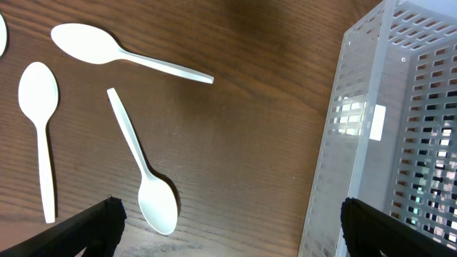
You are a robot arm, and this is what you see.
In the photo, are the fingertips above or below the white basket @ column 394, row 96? below
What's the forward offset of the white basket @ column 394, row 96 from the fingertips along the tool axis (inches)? 8.7
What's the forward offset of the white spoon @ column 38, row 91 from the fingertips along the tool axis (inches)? 6.5
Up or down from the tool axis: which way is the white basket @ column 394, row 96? down
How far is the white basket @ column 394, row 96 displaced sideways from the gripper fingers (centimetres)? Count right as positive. 21.7
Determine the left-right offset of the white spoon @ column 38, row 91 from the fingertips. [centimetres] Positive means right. -20.3
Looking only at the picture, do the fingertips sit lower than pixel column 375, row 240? no
